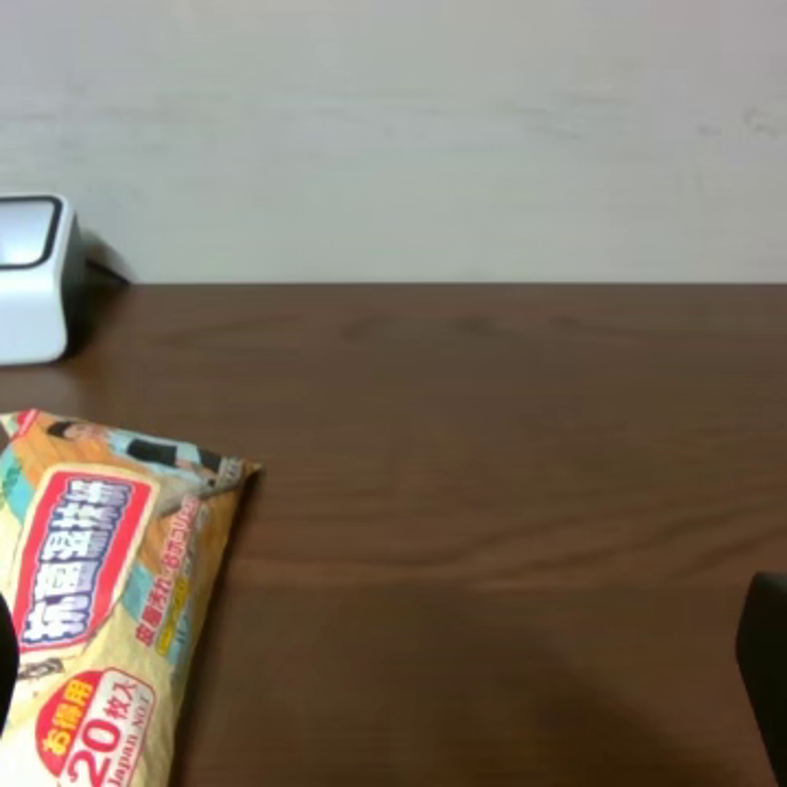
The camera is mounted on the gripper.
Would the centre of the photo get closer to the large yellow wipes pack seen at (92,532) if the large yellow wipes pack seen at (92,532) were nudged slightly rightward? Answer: yes
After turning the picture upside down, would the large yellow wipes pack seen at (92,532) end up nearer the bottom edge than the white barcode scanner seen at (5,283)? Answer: no
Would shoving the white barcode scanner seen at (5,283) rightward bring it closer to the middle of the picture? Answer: yes
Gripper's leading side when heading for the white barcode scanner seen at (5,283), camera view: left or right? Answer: left
